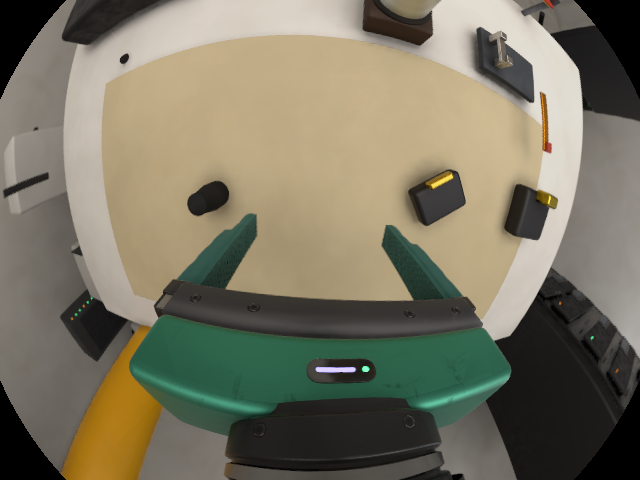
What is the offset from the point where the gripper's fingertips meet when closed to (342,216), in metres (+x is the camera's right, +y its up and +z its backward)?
(0.038, 0.031, -0.154)

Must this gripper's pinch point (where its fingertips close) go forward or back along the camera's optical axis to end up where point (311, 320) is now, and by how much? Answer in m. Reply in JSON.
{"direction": "back", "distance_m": 0.140}

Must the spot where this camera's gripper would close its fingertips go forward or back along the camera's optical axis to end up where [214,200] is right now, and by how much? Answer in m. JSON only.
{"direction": "forward", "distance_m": 0.086}

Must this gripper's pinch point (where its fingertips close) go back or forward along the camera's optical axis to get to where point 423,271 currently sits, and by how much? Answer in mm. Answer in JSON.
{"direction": "back", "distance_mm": 82}

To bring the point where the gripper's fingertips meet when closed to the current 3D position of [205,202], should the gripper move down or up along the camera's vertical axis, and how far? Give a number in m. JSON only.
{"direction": "up", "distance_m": 0.044}

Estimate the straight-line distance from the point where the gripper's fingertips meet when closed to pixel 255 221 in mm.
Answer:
65

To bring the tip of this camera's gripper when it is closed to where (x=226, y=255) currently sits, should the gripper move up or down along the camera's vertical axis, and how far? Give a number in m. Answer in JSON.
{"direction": "down", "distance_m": 0.020}

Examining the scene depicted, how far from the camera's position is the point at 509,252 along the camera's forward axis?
1.315ft

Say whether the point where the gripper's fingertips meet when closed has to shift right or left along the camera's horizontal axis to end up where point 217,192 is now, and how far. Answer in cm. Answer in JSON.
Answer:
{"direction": "left", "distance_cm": 16.4}

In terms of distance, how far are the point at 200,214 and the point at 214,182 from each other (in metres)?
0.070

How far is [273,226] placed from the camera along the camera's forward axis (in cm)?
36.8

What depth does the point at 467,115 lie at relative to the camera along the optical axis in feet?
0.909

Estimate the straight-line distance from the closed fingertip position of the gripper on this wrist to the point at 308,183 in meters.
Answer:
0.155

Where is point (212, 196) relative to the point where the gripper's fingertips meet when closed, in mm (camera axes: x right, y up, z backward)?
(-166, 57, -81)

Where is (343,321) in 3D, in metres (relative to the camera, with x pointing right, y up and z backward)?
(0.008, -0.028, -0.068)

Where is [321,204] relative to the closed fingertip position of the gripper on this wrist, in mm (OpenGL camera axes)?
(1, 50, -145)

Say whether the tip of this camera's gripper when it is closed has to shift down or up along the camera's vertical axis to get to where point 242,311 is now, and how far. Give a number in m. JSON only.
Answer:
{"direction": "down", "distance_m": 0.035}

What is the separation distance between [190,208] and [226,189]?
83 millimetres

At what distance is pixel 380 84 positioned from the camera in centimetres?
26.7

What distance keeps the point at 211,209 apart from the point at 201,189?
36 mm
